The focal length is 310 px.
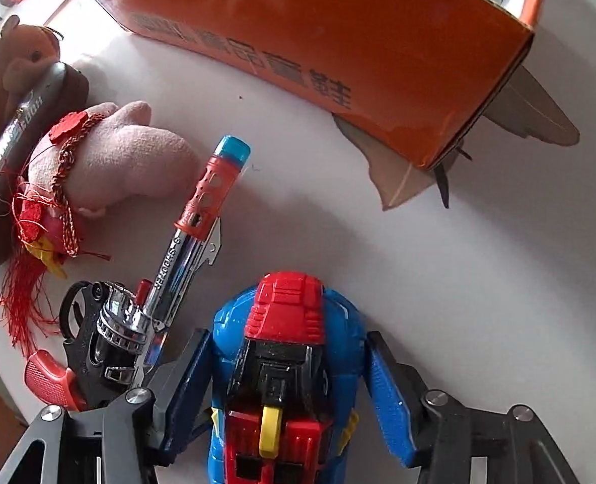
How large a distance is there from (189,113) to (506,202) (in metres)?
0.16

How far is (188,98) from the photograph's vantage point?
0.14 m

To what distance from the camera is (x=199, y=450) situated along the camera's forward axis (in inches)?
4.52

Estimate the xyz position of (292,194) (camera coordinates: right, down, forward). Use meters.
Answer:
(-0.002, -0.019, 0.126)

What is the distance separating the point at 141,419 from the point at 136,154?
0.318 ft

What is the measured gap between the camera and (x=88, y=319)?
4.04 inches

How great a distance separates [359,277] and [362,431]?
0.215ft

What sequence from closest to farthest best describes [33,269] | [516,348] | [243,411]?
1. [243,411]
2. [516,348]
3. [33,269]

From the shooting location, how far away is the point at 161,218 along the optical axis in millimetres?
132

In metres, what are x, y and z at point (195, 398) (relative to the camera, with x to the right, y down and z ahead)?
(-0.031, 0.048, 0.082)

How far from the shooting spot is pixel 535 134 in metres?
0.11

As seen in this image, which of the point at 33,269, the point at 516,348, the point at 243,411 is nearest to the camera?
the point at 243,411

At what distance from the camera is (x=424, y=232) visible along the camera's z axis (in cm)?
11.7

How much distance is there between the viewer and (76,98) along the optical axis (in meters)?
0.14

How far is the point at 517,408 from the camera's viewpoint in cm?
6.3

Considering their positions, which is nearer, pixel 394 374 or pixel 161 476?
pixel 394 374

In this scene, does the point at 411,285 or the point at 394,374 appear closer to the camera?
the point at 394,374

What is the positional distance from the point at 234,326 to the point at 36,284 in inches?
5.62

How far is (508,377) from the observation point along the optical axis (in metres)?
0.10

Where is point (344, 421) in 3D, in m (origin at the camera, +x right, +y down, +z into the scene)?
(0.017, 0.062, 0.094)

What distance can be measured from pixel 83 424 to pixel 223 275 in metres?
0.08

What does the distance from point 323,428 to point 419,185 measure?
0.10 meters

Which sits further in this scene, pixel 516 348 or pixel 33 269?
pixel 33 269
